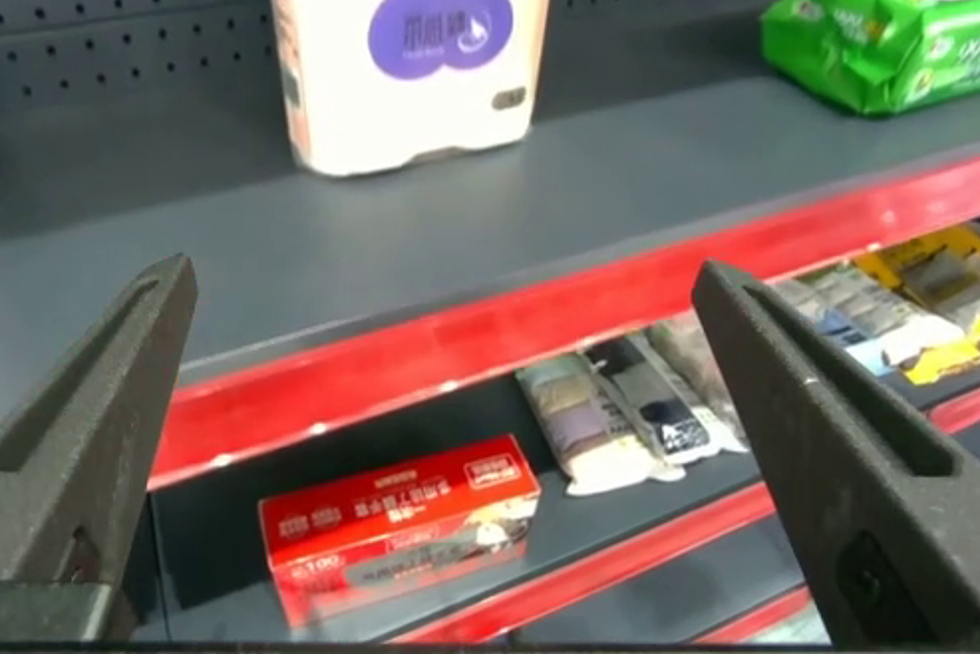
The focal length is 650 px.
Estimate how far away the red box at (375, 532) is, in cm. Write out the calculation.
Physical size: about 24.0 cm
Opposite edges: (271, 566), (535, 482)
Size in the image = sqrt((535 - 271)^2 + (566 - 482)^2) = 277 px
Distance = focal length * physical size / size in the image = 650 * 24.0 / 277 = 56.3 cm
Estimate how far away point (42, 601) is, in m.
0.06
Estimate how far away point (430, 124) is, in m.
0.39
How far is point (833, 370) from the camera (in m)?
0.09
